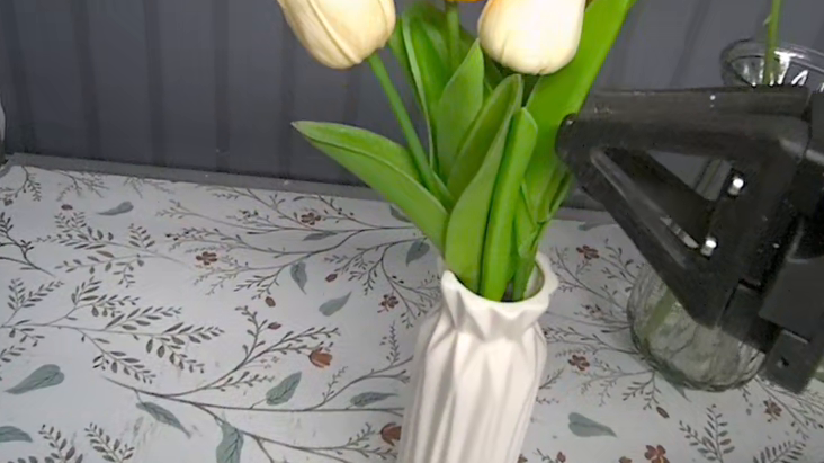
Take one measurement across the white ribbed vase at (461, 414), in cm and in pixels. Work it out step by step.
True span ≈ 5.6 cm
Edges: (407, 406), (528, 426)
Span in the image = √((528 - 407)² + (426 - 406)²) = 123 px
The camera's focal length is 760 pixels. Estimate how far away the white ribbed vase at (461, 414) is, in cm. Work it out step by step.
Distance = focal length · true span / span in the image = 760 · 5.6 / 123 = 34.6 cm
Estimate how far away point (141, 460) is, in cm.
43.3
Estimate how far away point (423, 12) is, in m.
0.289
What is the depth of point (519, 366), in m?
0.328
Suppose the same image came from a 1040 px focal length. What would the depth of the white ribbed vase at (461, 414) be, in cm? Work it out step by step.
Distance = focal length · true span / span in the image = 1040 · 5.6 / 123 = 47.3 cm
